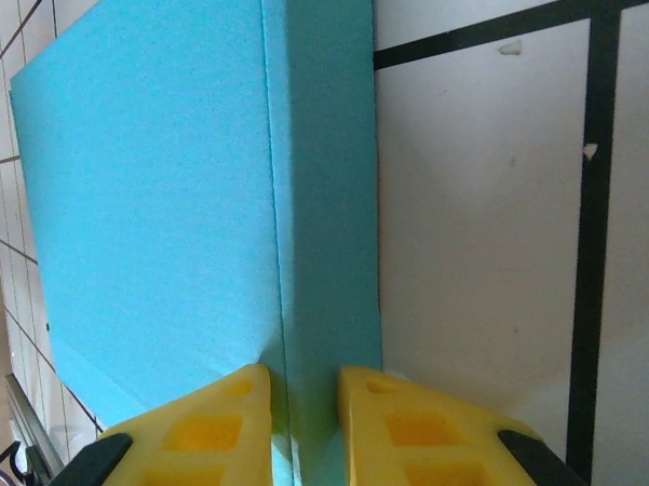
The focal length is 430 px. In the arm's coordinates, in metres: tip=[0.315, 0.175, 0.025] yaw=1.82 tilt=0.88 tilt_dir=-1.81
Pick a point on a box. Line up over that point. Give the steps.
Box: at (164, 206)
Where the gripper would land: (368, 363)
Offset right in the image ≈ -0.042 m
Offset up in the image ≈ 0.039 m
Image right, in the arm's axes = (cos(yaw), sin(yaw)) = (cos(1.82), sin(1.82)) = (-0.247, 0.969)
Image up, in the arm's axes = (-sin(yaw), cos(yaw)) = (-0.969, -0.247)
Move = offset right × image right + offset up × image up = -0.042 × (-0.247, 0.969) + 0.039 × (-0.969, -0.247) = (-0.027, -0.050) m
Goal = tip + move = (0.315, 0.175) + (-0.027, -0.050) = (0.288, 0.125) m
Length of the move = √((-0.027)² + (-0.050)²) = 0.057 m
Lined up before the move (within 0.02 m)? 0.057 ≥ 0.02, so no
